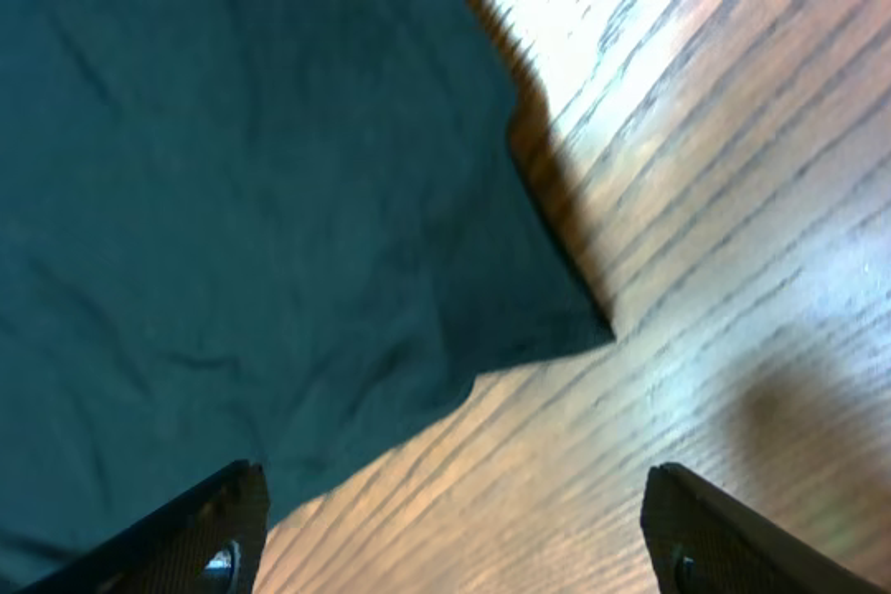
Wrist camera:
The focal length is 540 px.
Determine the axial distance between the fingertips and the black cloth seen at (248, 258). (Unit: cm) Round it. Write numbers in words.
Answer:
eleven centimetres
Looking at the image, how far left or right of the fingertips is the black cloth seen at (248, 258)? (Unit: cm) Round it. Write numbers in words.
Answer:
left eight centimetres
